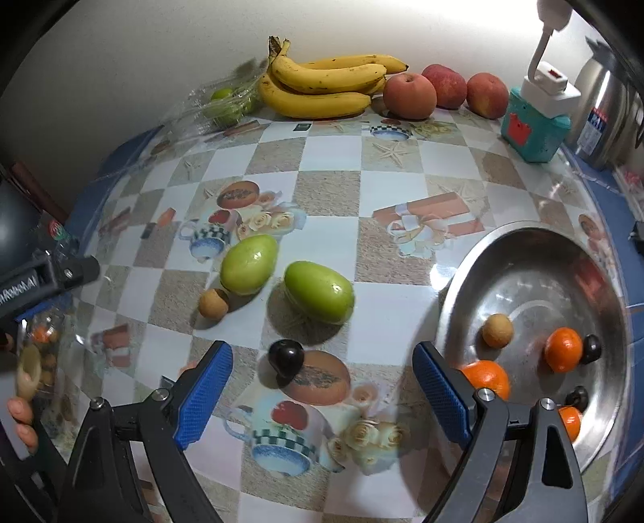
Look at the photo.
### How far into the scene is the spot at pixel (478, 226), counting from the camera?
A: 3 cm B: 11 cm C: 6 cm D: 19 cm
D

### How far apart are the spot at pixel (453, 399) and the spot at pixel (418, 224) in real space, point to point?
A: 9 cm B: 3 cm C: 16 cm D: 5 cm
C

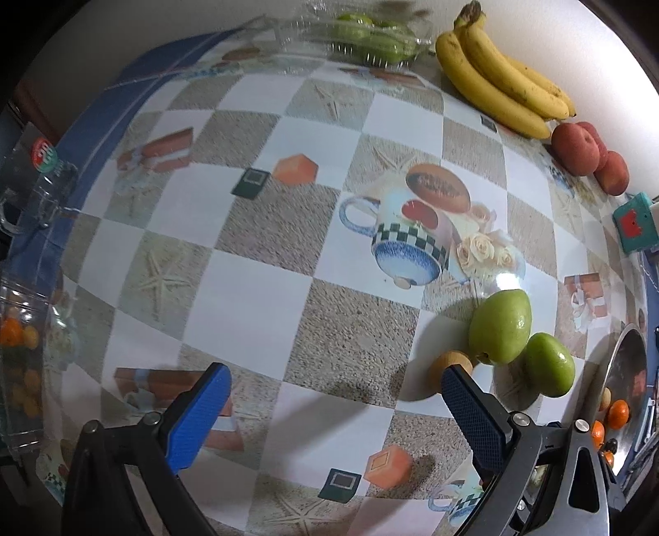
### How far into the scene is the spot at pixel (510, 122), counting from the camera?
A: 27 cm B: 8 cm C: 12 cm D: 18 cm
D

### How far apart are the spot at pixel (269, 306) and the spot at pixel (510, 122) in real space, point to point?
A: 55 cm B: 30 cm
B

